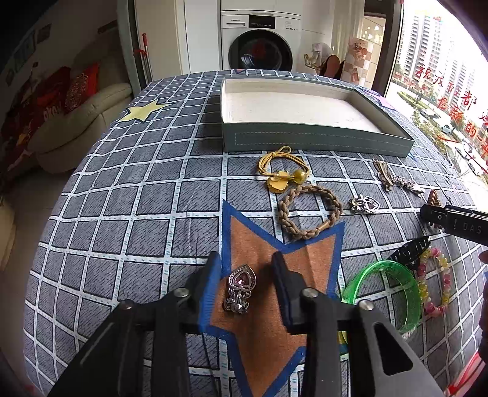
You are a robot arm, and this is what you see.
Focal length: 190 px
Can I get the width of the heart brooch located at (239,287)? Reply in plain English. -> My estimate is 17 mm.
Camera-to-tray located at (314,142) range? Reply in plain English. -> Depth: 197 mm.
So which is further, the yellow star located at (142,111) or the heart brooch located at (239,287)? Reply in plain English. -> It's the yellow star.
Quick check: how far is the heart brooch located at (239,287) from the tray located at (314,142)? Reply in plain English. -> 173 mm or so.
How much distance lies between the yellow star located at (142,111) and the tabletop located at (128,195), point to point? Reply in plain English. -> My estimate is 242 mm.
